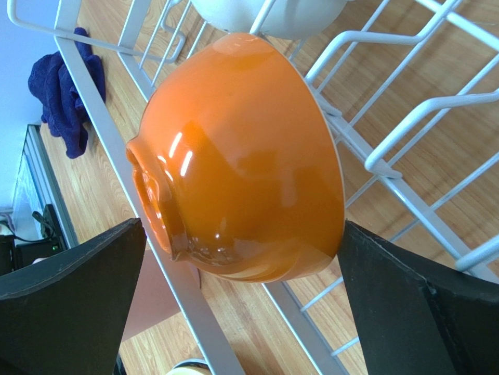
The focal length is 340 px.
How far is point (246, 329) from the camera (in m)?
0.28
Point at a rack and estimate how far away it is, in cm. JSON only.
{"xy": [213, 347], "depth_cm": 14.8}
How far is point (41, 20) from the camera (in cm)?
57.6
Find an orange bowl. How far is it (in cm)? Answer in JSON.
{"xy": [232, 152], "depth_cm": 11.1}
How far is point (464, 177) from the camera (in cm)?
16.5
